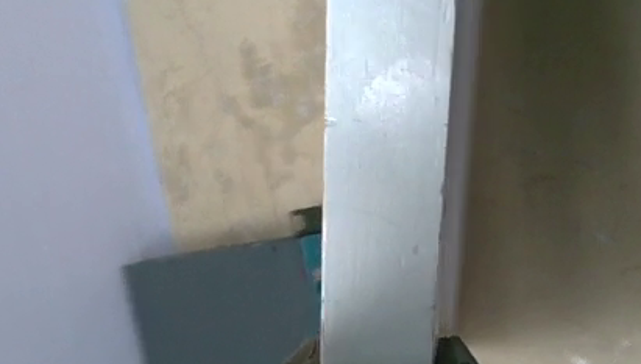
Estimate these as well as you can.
Prompt: how far is it pixel (184, 41) to pixel (361, 360)
A. 1645 mm B. 971 mm C. 2788 mm D. 573 mm
Response: D

Prompt: the depth at pixel (361, 360)?
A. 118 mm B. 78 mm
Response: A

Prompt: So how far away from us is pixel (478, 336) in this picture?
A. 444 mm B. 878 mm C. 624 mm
Response: A

Prompt: How far from pixel (406, 96) is pixel (478, 336)?
A. 369 mm B. 778 mm
Response: A

Prompt: Tell me the distance from the viewpoint to pixel (418, 71).
A. 107 mm B. 209 mm
Response: A

Prompt: what is distance of pixel (287, 269) to the camera
A. 237 mm B. 518 mm
Response: B

